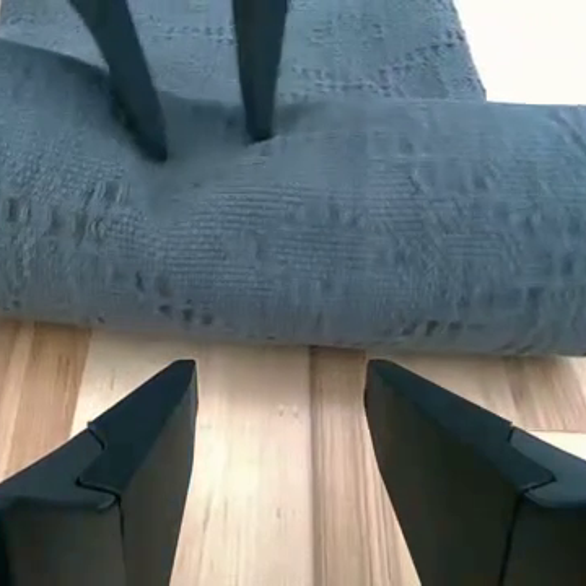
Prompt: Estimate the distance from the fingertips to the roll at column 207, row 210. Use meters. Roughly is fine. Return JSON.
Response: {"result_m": 0.05}

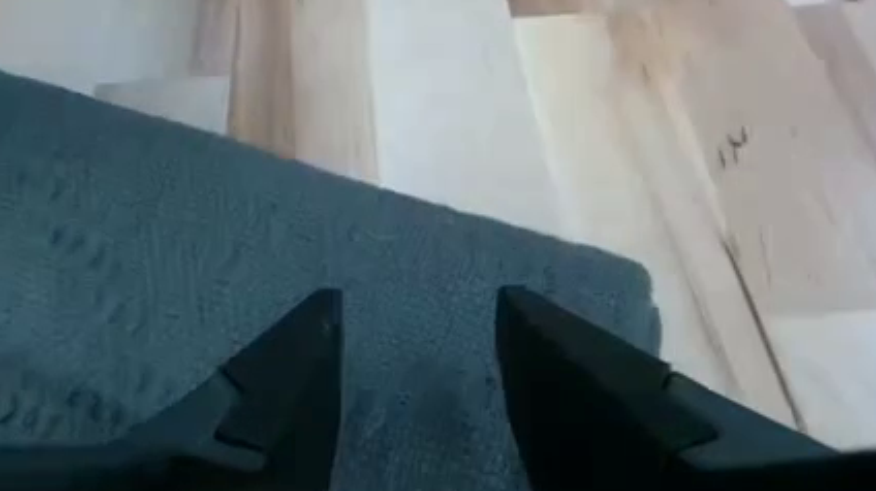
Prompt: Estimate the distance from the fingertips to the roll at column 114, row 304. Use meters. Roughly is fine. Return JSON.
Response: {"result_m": 0.07}

